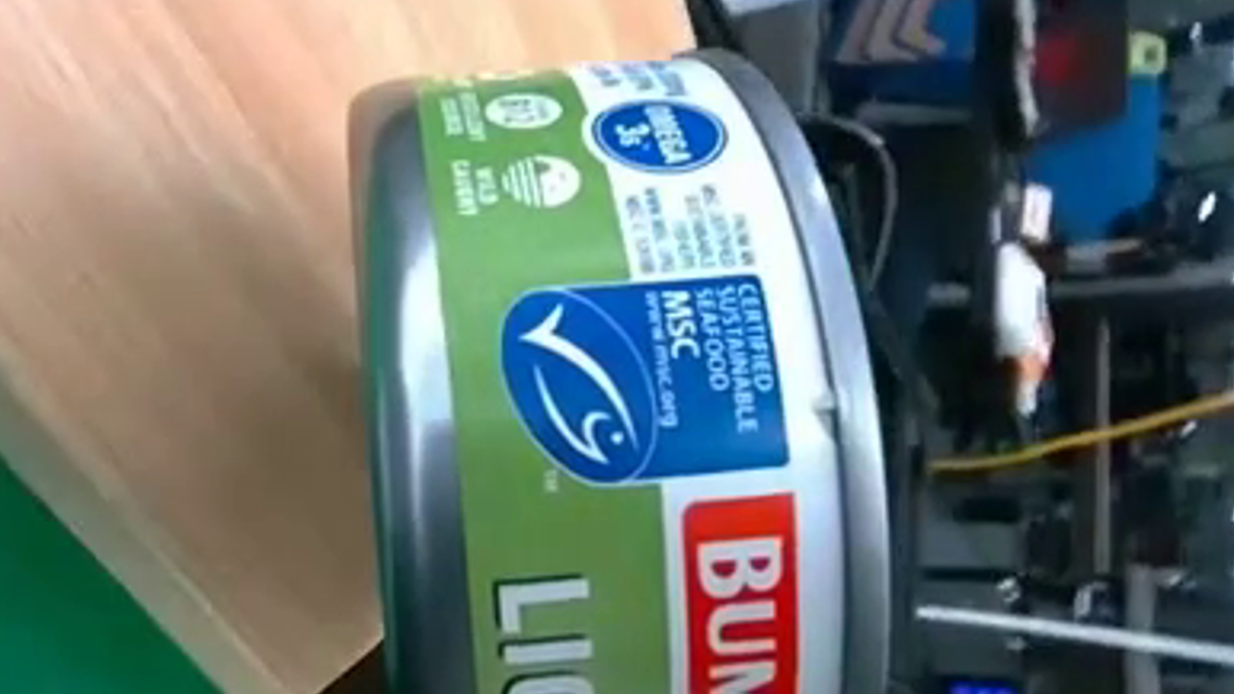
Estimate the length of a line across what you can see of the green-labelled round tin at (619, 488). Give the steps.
Real span ~ 3.6 cm
Edges: (375, 510), (885, 465)
Apparent span = sqrt((885 - 375)**2 + (510 - 465)**2) = 512 px
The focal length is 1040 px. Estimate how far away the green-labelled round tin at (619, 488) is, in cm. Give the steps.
Distance = focal length * real span / apparent span = 1040 * 3.6 / 512 = 7.3 cm
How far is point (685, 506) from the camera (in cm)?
7.2
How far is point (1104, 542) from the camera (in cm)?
299.0
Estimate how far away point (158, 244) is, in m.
0.12
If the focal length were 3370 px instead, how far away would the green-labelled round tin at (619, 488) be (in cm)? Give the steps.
Distance = focal length * real span / apparent span = 3370 * 3.6 / 512 = 23.7 cm
